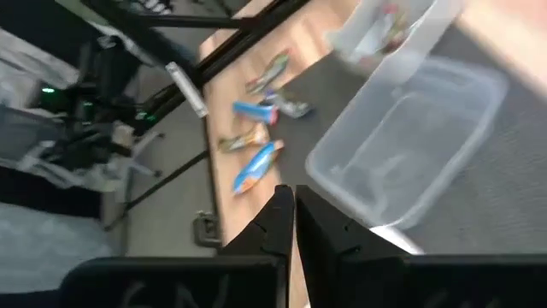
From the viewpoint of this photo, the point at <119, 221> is 243.3 cm away.
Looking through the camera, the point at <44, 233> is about 195.6 cm away.
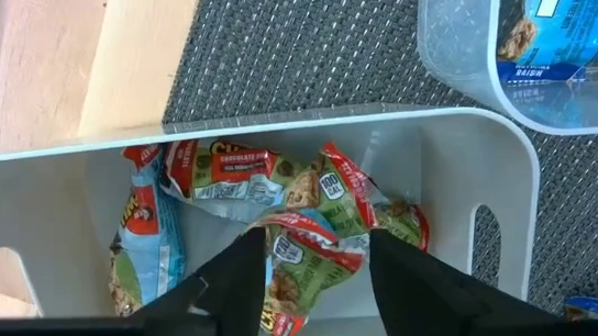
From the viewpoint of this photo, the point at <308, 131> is 17.5 cm away.
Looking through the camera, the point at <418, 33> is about 16.5 cm away.
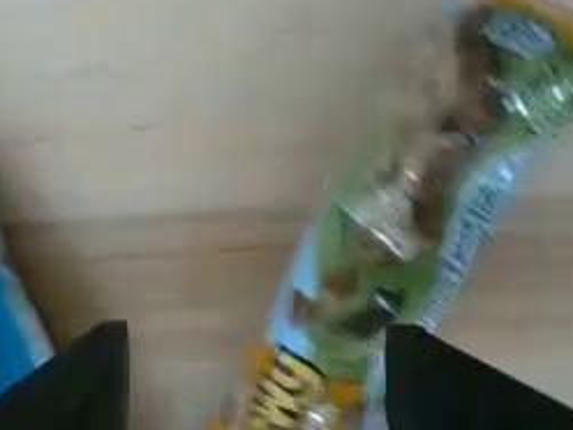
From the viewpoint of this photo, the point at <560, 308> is 15.9 cm away.
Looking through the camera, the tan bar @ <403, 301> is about 14.6 cm away.
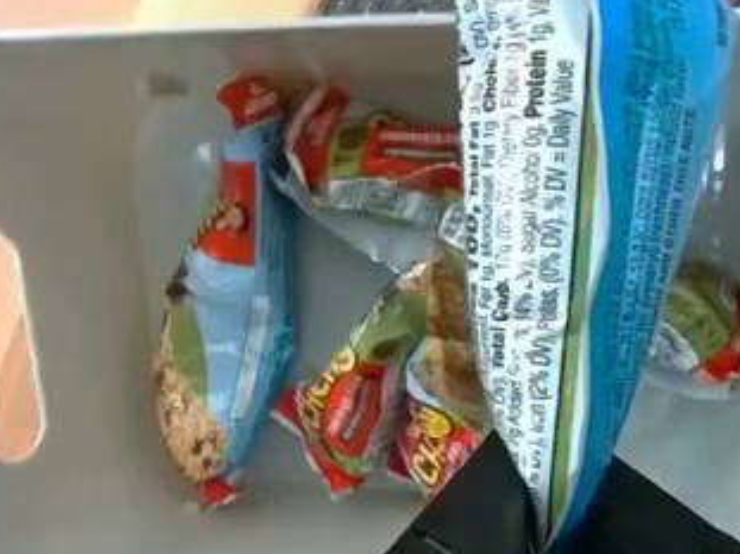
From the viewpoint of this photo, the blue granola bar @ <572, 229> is 7.4 cm away.
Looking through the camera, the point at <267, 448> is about 24.2 cm away.
